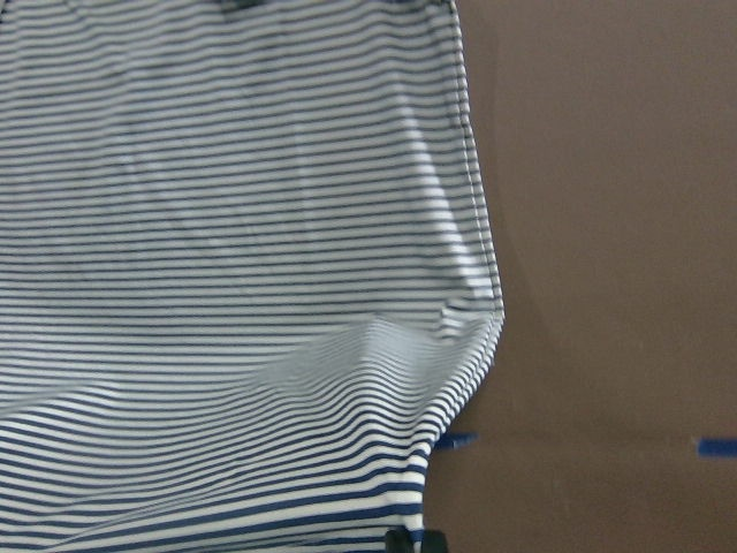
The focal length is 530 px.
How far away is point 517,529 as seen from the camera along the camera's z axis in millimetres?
316

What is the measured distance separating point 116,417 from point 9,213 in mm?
185

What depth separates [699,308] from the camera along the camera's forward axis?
11.19 inches

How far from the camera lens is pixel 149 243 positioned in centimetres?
37.3

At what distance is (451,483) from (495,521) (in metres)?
0.033

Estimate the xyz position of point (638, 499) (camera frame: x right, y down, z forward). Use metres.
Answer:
(0.151, 0.127, 0.299)

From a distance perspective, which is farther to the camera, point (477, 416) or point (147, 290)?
point (147, 290)

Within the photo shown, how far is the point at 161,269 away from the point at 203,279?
0.109 ft

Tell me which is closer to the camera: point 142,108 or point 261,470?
point 261,470

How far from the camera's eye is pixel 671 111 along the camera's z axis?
0.915ft

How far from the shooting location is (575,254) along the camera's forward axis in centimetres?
29.6

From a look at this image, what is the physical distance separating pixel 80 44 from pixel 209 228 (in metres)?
0.160

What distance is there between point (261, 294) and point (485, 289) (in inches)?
5.80

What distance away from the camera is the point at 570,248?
0.971 ft

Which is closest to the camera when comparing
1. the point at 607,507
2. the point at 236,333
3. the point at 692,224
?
the point at 692,224

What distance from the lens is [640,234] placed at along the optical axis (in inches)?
11.31

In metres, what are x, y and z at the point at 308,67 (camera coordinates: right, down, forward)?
(-0.039, -0.130, 0.333)

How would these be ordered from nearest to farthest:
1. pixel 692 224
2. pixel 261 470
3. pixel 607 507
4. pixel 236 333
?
pixel 261 470
pixel 692 224
pixel 607 507
pixel 236 333

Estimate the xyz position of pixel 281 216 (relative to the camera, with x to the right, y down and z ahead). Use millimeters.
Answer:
(-57, -38, 343)

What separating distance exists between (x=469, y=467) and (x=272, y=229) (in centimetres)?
19.2

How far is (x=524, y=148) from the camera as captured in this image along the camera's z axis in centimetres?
29.7

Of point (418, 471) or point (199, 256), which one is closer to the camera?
point (418, 471)

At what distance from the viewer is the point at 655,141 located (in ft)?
0.925
